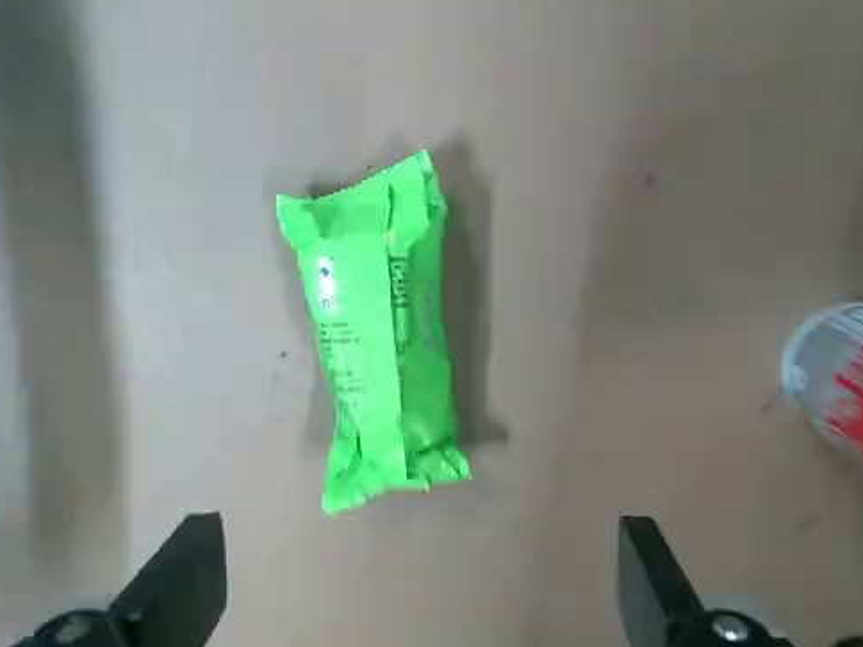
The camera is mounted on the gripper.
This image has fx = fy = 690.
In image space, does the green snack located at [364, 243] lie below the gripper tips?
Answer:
No.
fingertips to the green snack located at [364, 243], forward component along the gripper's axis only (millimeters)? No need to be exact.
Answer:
About 81 millimetres.
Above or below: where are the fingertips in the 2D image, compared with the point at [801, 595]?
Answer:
Above.
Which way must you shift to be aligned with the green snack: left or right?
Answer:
Left.
